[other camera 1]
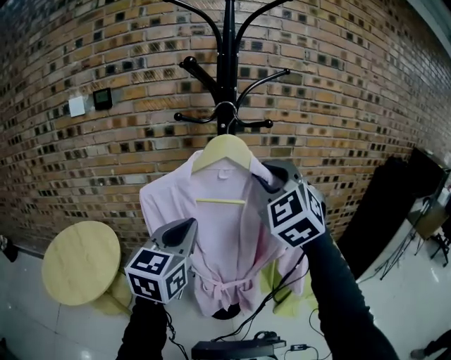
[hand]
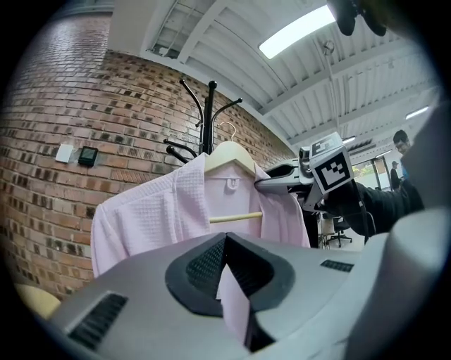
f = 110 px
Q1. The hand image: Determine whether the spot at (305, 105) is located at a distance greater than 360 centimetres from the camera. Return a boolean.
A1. false

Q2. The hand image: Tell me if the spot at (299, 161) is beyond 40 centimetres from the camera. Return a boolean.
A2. false

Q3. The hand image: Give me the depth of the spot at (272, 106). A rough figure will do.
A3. 169 centimetres

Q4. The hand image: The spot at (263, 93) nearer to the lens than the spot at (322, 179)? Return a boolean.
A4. false

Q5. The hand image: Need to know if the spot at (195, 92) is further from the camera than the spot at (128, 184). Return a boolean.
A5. true

